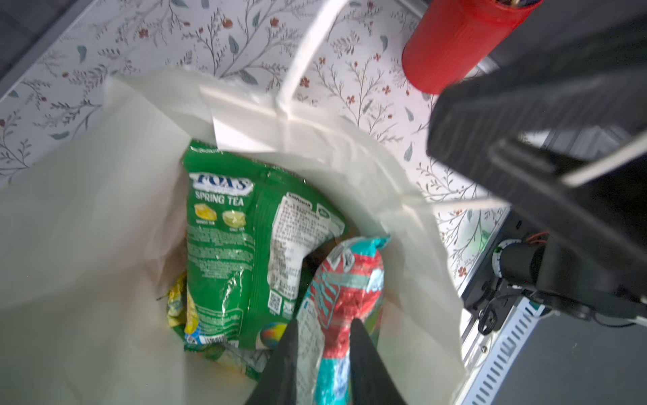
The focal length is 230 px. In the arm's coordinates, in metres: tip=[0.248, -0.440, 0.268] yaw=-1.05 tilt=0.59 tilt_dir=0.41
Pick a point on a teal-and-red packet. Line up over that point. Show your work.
Teal-and-red packet: pixel (344, 280)
Going straight down, the gripper lands at: (317, 306)
Gap right in the picture ~ 0.014 m
Gap up in the picture ~ 0.015 m
Picture right, in the arm's axes = (cos(yaw), sin(yaw)) = (cos(-1.05), sin(-1.05)) = (0.498, -0.867)
Picture up, in the arm's axes = (-sin(yaw), cos(yaw)) = (0.867, 0.498)
Move = gap right * picture right + gap up * picture up = 0.014 * (0.498, -0.867) + 0.015 * (0.867, 0.498) = (0.020, -0.005) m
Target = tip + move = (0.248, -0.440) + (0.020, -0.005) = (0.268, -0.445) m
Distance to move = sqrt(0.020**2 + (-0.005)**2) = 0.021 m
Lined up to begin with (within 0.02 m)? 0.021 >= 0.02, so no
